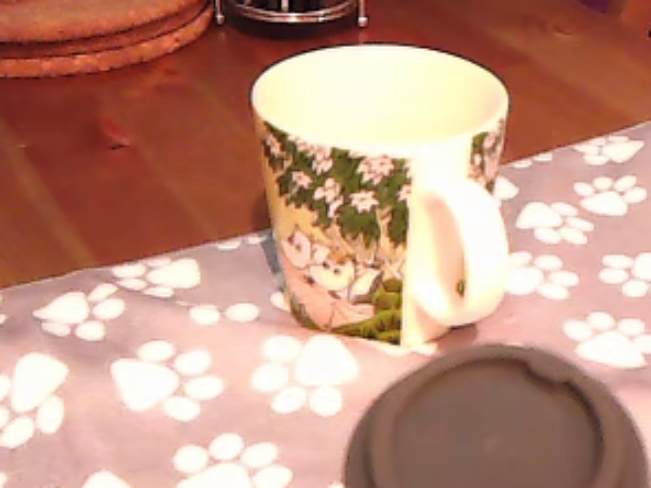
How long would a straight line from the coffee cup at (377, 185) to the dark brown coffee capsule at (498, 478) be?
20cm.
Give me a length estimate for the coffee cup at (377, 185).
11cm.
